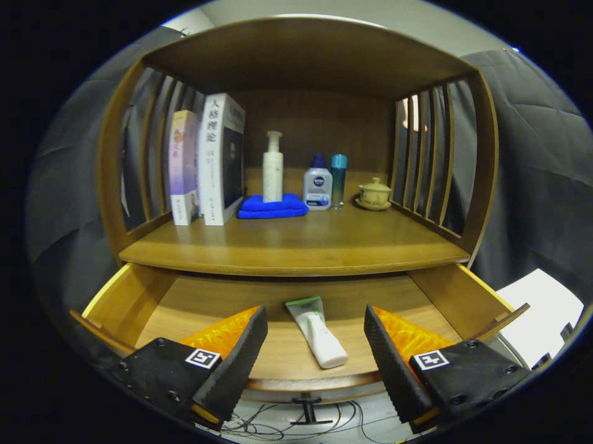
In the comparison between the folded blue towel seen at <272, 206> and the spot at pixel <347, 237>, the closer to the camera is the spot at pixel <347, 237>.
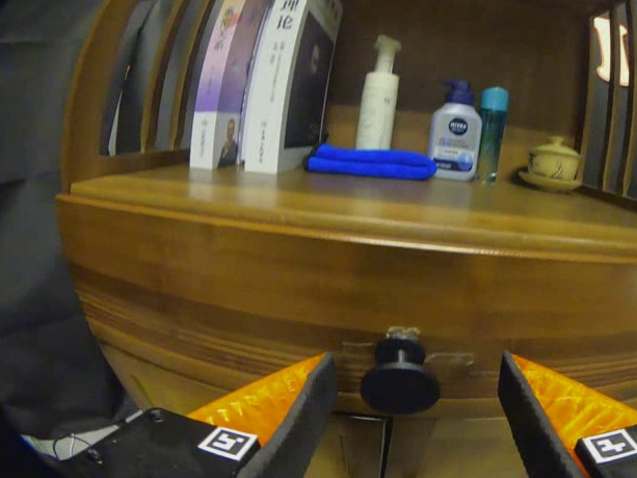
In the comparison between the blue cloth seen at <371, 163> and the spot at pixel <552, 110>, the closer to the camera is the blue cloth seen at <371, 163>.
